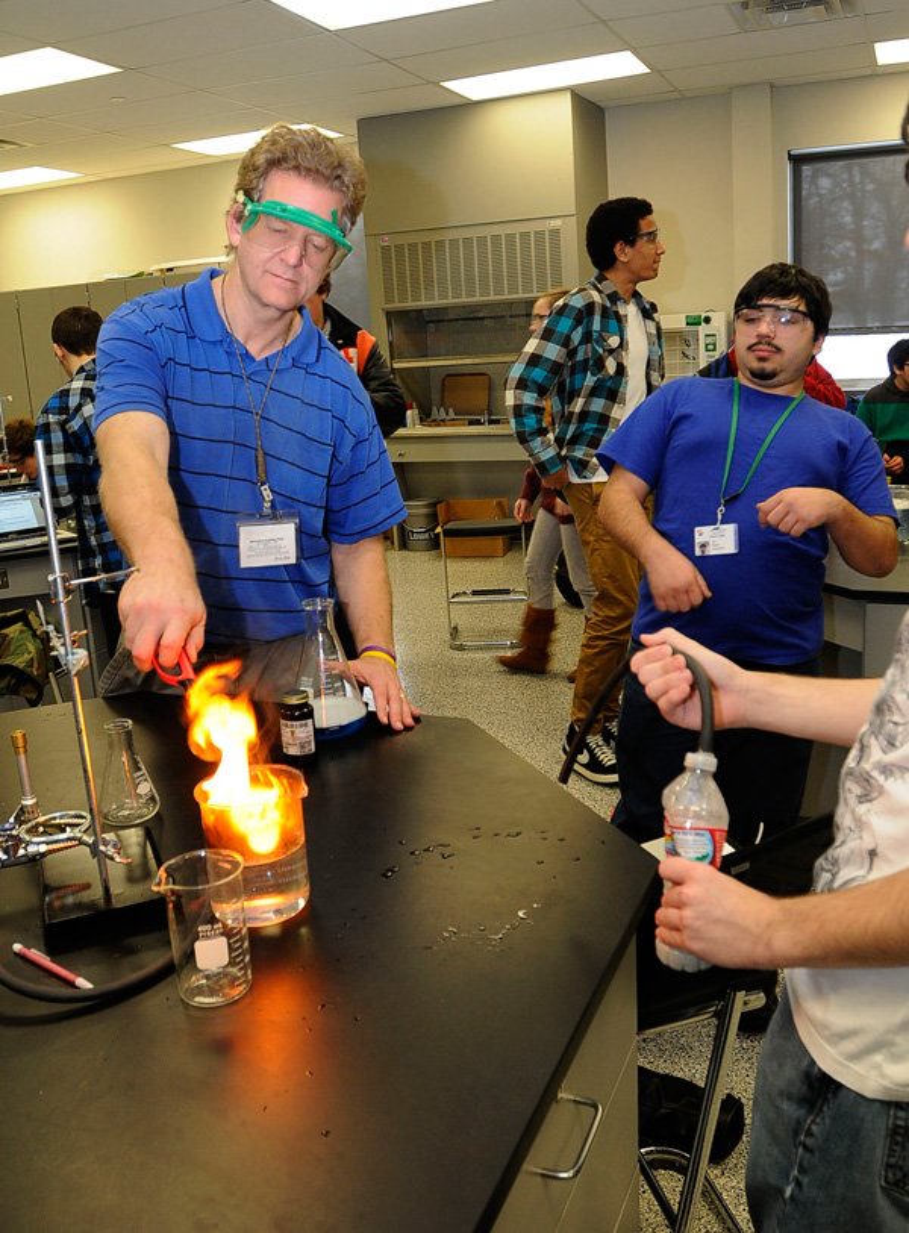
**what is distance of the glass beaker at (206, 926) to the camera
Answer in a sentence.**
The camera is 1.4 m from the glass beaker at (206, 926).

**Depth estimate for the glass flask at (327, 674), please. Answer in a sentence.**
The glass flask at (327, 674) sits about 1.9 m away.

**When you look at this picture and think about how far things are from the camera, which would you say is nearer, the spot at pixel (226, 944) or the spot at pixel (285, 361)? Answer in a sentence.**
The spot at pixel (226, 944) is closer to the camera.

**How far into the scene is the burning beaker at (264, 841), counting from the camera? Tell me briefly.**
1.5 m.

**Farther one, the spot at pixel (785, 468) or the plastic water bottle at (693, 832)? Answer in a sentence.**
My answer is the spot at pixel (785, 468).

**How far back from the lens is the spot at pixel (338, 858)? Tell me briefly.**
1.6 m, roughly.

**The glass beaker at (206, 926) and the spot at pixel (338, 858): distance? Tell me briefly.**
roughly 0.2 m

